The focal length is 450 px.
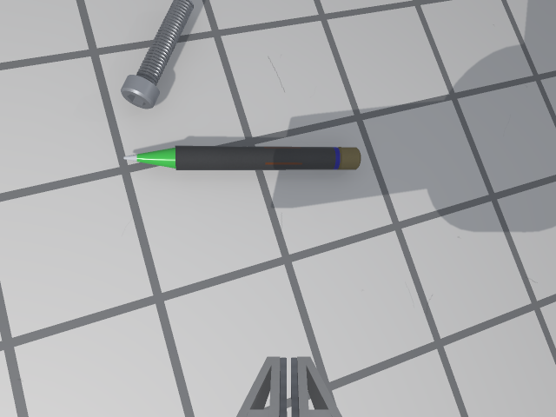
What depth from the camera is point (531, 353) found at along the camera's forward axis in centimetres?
22.2

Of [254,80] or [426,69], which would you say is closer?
[254,80]

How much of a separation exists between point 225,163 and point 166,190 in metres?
0.029

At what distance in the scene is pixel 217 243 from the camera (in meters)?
0.202

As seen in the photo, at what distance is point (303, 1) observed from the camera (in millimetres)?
240

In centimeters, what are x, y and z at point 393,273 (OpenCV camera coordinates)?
(5.5, 3.1, 21.6)

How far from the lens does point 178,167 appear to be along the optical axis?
7.78 inches

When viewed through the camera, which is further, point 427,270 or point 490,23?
point 490,23

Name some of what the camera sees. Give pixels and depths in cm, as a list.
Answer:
- bolt [157,57]: 20.3 cm
- marker [253,158]: 20.3 cm

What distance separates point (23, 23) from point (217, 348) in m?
0.171

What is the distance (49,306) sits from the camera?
0.596 feet

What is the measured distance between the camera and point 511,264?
0.758 feet

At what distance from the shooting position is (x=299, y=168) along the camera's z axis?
8.32 inches

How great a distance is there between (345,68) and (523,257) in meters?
0.135

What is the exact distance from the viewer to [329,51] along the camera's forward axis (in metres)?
0.236

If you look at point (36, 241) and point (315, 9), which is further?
point (315, 9)

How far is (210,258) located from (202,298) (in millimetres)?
18

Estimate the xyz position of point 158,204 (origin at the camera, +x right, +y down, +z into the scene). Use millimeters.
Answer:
(-53, -2, 200)
